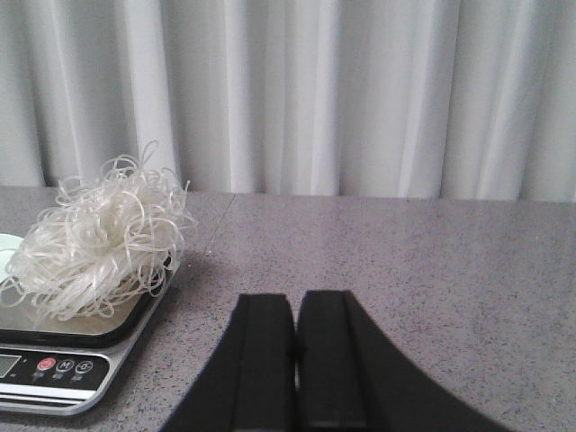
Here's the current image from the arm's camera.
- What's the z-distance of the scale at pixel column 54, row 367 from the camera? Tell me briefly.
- Close to 32.9 cm.
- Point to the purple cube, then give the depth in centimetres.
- The camera can't see the purple cube from here.
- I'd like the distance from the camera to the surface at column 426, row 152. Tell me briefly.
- Depth: 68.1 cm.
